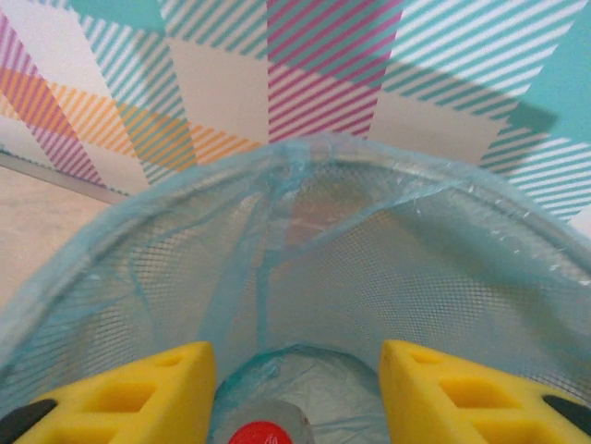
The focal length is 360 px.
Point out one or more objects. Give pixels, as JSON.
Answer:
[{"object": "red cap", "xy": [259, 433]}]

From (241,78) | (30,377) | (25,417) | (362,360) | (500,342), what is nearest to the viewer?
(25,417)

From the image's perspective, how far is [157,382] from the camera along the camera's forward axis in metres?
0.069

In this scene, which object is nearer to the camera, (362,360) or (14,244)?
(362,360)

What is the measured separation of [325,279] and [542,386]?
0.179m

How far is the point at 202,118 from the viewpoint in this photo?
1.151 feet

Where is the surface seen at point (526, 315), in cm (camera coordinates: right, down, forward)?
(12.3, 4.8, 18.8)

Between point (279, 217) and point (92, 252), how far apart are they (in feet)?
0.294

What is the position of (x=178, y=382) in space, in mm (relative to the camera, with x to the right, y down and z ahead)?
(-21, 30, 69)

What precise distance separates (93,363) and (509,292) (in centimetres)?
20.5

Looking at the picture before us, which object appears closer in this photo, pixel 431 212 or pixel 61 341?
pixel 61 341

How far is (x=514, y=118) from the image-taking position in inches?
9.51

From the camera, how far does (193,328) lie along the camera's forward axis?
21.3cm

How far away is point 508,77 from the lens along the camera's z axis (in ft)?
0.730

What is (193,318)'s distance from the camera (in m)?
0.207

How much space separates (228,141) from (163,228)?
0.718 feet

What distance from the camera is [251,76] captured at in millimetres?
290

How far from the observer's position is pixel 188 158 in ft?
1.344
